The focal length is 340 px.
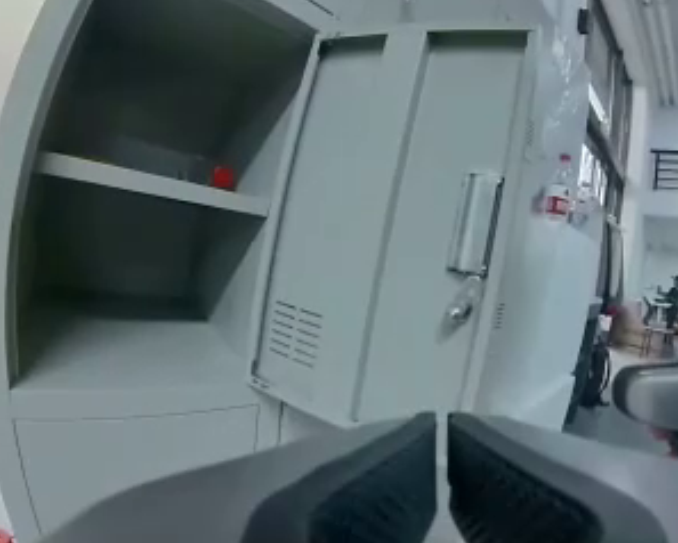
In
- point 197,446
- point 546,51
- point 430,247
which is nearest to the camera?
point 430,247

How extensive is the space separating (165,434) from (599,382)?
2.408m

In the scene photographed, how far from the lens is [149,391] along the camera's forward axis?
13.51 inches

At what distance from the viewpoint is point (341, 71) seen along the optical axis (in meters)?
0.364

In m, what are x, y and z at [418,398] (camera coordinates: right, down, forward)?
(0.069, 0.117, 0.303)

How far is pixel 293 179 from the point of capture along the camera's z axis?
1.290 ft

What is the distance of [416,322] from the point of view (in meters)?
0.304

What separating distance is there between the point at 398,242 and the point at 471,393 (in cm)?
15.0

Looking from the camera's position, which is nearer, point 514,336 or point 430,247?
point 430,247

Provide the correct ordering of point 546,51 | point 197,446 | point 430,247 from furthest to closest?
point 546,51 > point 197,446 > point 430,247

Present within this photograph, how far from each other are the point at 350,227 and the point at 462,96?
16.7 centimetres

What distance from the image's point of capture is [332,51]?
1.218 feet

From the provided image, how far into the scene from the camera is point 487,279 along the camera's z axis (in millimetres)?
265

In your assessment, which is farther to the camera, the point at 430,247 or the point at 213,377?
the point at 213,377

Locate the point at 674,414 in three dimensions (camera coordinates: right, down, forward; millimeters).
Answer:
(128, 63, 92)

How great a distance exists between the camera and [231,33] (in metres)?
0.396

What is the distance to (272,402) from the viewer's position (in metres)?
0.431

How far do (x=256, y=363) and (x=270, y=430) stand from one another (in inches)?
3.74

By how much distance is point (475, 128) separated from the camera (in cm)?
27.4

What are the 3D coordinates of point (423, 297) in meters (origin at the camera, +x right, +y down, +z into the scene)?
(0.074, 0.024, 0.301)

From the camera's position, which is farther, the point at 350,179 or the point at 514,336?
the point at 514,336

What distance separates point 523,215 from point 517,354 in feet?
1.156

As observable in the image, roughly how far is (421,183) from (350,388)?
211 mm
